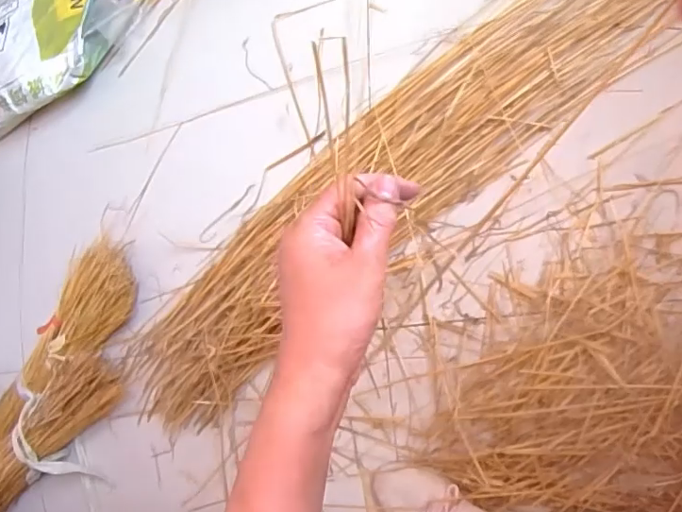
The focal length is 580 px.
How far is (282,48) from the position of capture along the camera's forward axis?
870 millimetres

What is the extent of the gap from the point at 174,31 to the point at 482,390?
80.9 cm

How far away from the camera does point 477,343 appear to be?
69.2 cm

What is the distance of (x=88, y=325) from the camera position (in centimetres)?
88.0

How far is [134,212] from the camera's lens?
0.949 meters

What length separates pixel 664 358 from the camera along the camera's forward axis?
1.919 feet

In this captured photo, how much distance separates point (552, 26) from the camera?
2.253 ft

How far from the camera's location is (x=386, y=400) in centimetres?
72.7

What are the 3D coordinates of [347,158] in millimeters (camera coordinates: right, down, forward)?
(5, -127, 759)

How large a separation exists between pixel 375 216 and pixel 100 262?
69.5 centimetres

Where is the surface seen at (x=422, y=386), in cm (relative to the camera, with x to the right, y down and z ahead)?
(10.1, 16.4, 71.4)

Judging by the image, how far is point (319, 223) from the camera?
32.2cm

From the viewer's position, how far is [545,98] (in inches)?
27.11

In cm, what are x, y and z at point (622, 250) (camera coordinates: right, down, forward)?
(32.8, -1.3, 62.8)
